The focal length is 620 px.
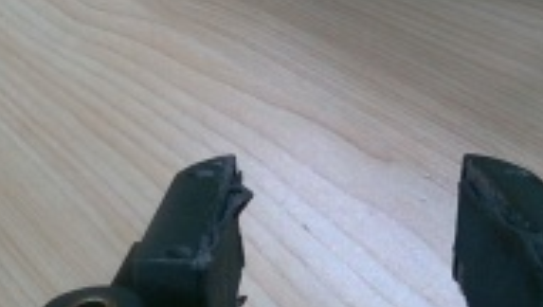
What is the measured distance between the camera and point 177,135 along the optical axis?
230 millimetres

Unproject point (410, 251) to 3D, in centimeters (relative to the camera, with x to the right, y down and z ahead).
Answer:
(4.1, 2.9, 17.9)

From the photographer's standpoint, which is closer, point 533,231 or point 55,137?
point 533,231

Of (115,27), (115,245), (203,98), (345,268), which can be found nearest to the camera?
(345,268)

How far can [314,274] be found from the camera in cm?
18.5

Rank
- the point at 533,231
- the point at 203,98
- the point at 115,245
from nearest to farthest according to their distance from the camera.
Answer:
the point at 533,231, the point at 115,245, the point at 203,98

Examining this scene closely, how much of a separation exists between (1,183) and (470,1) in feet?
0.625

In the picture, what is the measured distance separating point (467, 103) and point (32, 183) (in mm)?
162

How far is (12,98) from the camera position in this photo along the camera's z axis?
26.9 cm

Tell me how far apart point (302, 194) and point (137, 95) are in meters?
0.086

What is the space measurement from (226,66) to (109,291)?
17.6 centimetres

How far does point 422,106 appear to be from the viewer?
20.5cm

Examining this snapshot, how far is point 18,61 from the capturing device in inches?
11.09

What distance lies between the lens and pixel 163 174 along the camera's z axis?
22.2 centimetres

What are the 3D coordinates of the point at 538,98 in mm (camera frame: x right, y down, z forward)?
(85, -18, 194)

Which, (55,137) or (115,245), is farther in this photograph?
(55,137)

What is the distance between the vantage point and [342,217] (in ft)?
0.630

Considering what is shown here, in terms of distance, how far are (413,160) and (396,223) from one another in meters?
0.022

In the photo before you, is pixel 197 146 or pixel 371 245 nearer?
pixel 371 245

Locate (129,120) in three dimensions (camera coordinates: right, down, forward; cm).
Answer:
(-5.4, -1.2, 24.2)

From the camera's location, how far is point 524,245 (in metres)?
0.076

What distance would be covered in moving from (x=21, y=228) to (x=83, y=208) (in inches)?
1.00

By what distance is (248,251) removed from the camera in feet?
0.641
